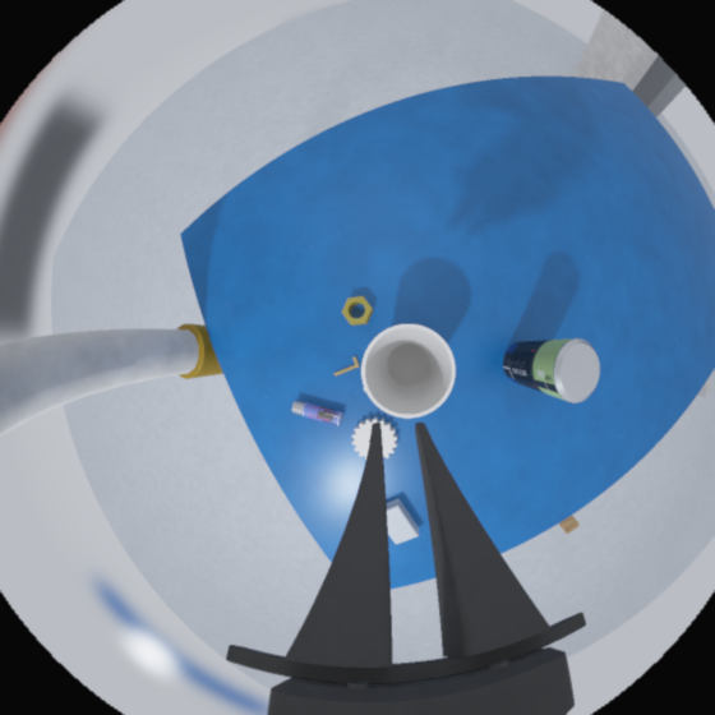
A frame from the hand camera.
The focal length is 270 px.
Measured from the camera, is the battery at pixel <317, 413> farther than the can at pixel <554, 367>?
Yep
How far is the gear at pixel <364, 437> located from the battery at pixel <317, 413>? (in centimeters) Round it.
7 centimeters
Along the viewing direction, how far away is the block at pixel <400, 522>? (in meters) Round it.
0.31 meters
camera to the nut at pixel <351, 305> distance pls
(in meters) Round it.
0.32 meters
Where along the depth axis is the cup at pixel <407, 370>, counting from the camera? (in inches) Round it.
12 inches
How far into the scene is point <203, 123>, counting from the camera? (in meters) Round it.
1.47 meters
